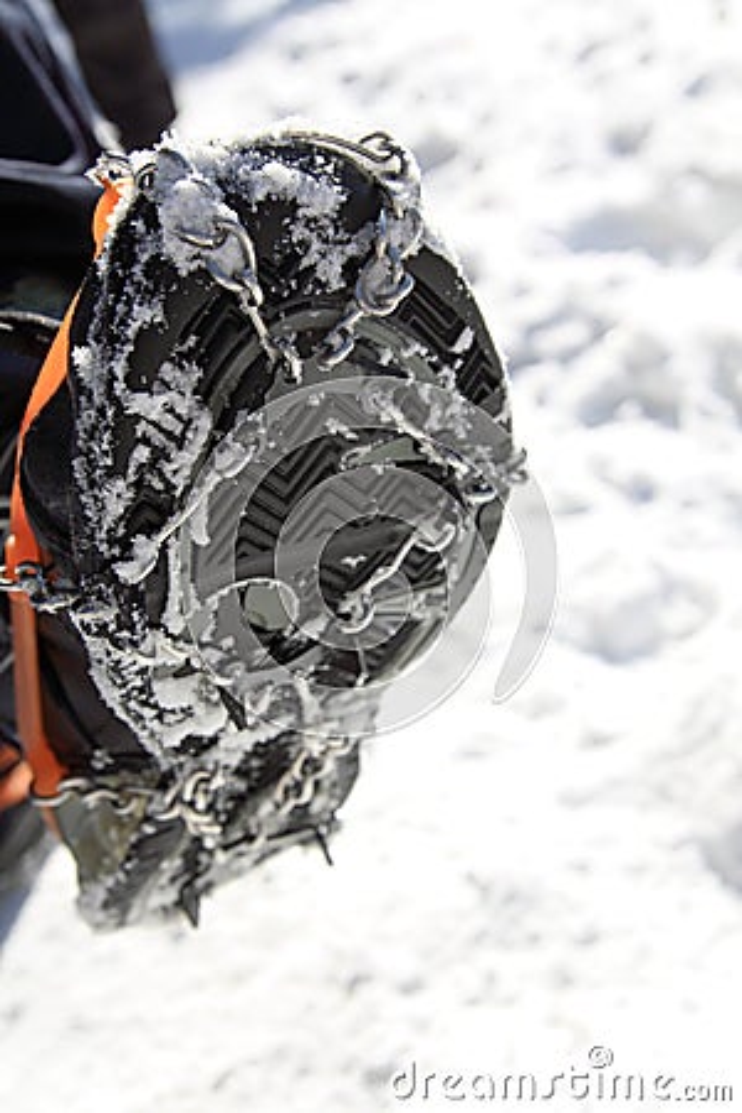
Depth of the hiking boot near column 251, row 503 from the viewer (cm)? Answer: 69.0 cm
